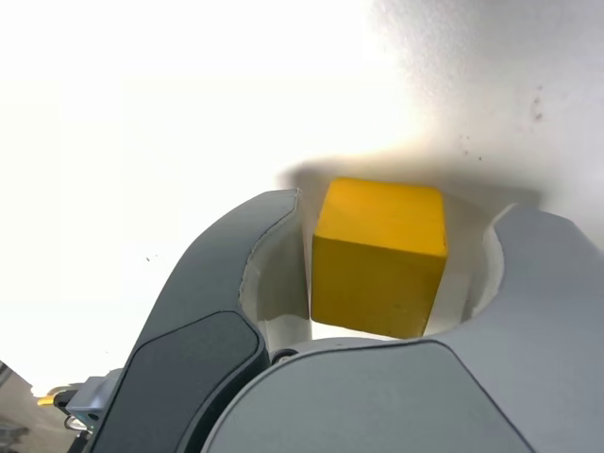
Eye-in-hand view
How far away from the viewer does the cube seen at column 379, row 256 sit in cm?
11.0cm
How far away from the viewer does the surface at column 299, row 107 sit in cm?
13.1cm
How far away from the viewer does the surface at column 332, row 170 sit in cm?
14.2cm
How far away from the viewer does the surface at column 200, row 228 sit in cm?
17.9cm
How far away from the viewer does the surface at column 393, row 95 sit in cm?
12.0cm
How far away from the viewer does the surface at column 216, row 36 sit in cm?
12.3cm
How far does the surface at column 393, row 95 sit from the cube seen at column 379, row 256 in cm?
5.3cm
